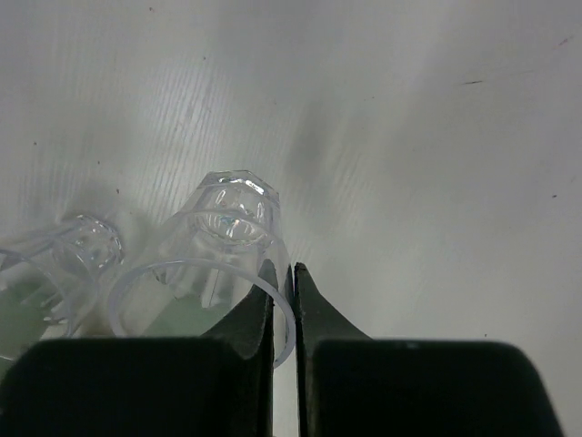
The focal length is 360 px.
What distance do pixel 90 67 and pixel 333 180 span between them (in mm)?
201

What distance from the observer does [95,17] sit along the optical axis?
0.250 meters

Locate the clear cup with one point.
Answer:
(227, 237)

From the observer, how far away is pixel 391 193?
282 millimetres

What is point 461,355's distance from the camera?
33mm

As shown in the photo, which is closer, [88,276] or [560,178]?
[560,178]

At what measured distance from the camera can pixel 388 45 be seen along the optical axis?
0.248 meters

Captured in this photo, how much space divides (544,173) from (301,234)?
0.195m

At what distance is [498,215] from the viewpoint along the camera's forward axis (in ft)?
0.933

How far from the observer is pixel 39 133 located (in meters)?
0.278

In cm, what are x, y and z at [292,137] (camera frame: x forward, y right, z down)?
(27.1, 0.2, -6.2)

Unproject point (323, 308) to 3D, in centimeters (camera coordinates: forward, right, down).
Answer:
(9.4, 0.9, 2.3)

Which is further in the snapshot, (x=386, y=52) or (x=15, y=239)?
(x=15, y=239)

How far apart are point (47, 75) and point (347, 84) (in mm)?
224

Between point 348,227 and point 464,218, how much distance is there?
93mm

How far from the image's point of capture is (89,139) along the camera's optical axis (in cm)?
27.8

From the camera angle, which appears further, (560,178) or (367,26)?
(560,178)

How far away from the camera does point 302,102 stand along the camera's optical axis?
263 millimetres
